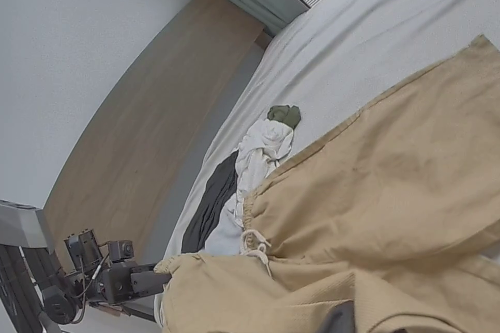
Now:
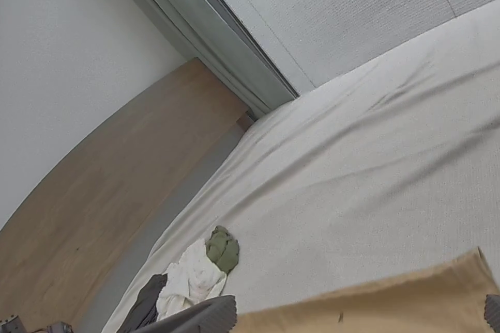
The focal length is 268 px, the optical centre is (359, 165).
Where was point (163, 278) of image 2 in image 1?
[233, 154]
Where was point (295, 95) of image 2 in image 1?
[307, 6]
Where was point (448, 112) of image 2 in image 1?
out of view
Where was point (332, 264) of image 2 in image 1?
[385, 79]
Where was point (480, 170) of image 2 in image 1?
[479, 2]
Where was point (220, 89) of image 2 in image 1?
[235, 12]
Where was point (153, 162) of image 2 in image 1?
[190, 84]
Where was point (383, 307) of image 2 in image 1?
[429, 80]
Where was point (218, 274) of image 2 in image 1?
[287, 129]
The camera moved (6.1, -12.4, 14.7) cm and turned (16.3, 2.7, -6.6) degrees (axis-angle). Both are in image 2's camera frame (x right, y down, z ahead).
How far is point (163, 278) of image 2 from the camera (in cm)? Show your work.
Match in image 1: (233, 154)
Lens distortion: too large to triangulate
Depth ≈ 47.6 cm
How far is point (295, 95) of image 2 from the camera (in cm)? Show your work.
Match in image 1: (307, 6)
Lens distortion: too large to triangulate
Depth ≈ 127.8 cm
